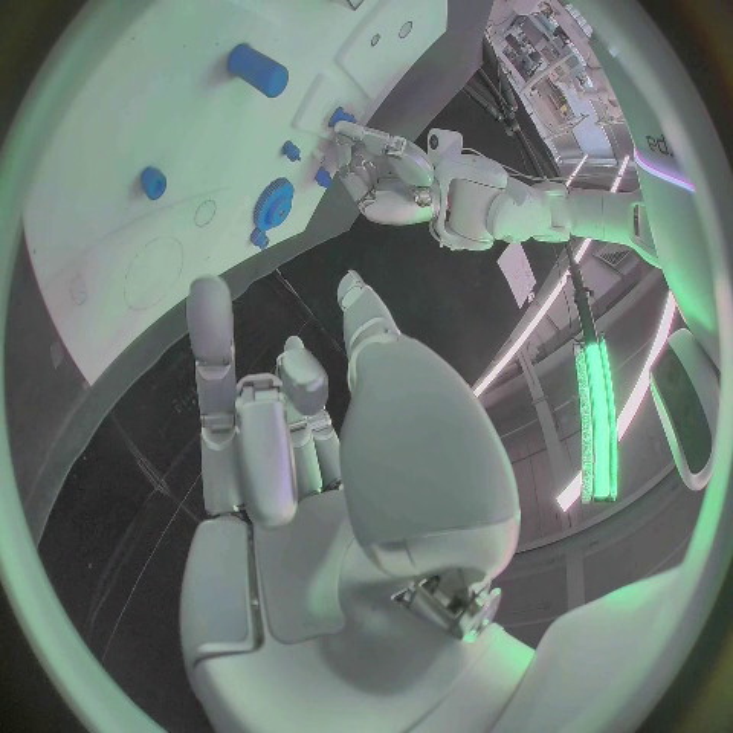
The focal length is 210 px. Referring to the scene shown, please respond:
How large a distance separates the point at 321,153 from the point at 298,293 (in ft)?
2.443

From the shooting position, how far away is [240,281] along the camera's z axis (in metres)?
0.295

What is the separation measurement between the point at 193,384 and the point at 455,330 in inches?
47.26

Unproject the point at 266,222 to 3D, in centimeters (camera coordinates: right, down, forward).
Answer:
(-11.4, -14.2, 21.5)

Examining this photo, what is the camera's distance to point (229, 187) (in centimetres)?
14.3

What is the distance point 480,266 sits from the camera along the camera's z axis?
93.0 centimetres

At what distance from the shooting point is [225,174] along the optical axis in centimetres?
12.7

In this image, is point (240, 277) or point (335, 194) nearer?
point (240, 277)

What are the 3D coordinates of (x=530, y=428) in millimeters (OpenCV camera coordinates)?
(2345, 678, 2191)

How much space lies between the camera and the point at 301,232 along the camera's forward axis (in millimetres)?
390

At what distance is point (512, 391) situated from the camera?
7.984 ft

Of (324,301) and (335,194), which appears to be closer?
(335,194)

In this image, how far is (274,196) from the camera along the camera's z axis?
0.649 ft

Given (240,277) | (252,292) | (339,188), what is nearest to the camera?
(240,277)

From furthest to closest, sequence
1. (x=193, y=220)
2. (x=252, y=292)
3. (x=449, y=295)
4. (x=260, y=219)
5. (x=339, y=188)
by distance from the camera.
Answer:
(x=449, y=295), (x=252, y=292), (x=339, y=188), (x=260, y=219), (x=193, y=220)

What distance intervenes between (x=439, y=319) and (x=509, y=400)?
2.316 metres

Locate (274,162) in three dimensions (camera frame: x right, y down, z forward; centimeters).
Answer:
(-9.2, -17.6, 17.0)

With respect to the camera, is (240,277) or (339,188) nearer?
(240,277)

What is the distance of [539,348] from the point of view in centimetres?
241.9

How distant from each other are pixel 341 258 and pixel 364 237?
0.133 metres

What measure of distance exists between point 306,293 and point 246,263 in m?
0.676

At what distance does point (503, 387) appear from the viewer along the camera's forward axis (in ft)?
8.352

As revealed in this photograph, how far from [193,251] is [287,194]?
12.6cm
